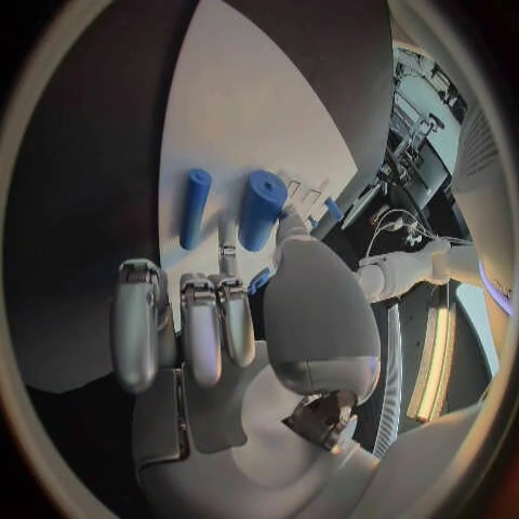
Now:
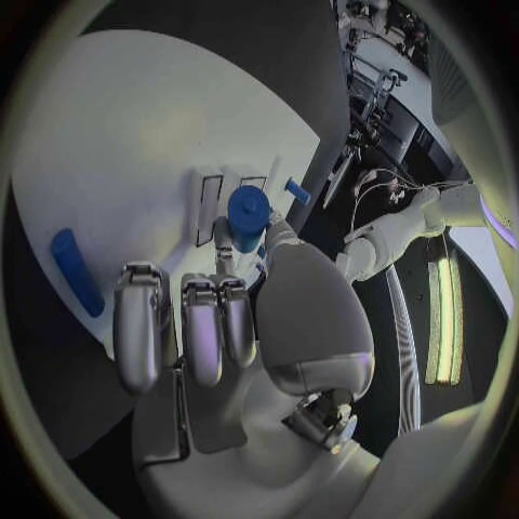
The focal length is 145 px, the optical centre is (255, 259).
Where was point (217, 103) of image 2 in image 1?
[311, 134]
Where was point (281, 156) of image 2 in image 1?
[329, 178]
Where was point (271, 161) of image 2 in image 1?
[322, 180]
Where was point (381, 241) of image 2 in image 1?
[390, 273]
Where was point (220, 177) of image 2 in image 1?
[298, 183]
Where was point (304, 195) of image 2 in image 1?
[338, 213]
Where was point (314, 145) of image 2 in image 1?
[351, 173]
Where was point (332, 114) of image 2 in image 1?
[371, 151]
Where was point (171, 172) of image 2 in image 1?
[272, 167]
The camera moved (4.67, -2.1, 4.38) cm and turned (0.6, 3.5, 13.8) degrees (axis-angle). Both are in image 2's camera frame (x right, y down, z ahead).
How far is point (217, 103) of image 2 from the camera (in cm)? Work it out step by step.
Same point in image 1: (311, 134)
Lens distortion: too large to triangulate
Depth by eye ≈ 7.3 cm
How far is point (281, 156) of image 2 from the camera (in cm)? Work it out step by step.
Same point in image 1: (329, 178)
Lens distortion: too large to triangulate
Depth by eye ≈ 17.3 cm
